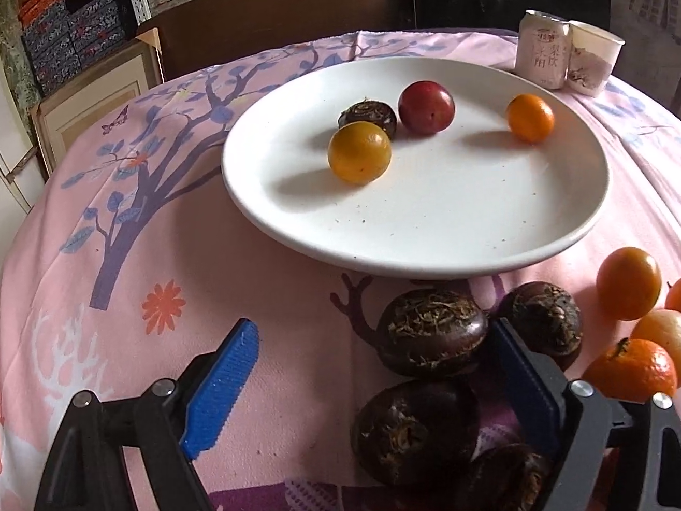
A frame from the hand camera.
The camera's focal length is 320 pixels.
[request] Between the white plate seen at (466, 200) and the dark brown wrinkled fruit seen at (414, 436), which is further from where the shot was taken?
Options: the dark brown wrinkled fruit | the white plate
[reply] the white plate
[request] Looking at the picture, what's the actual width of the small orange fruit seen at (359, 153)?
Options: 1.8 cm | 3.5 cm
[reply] 3.5 cm
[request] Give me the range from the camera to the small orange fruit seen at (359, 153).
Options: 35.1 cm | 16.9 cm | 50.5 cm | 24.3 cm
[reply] 16.9 cm
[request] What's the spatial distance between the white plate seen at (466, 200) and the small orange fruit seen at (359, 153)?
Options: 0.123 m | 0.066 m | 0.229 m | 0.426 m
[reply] 0.066 m
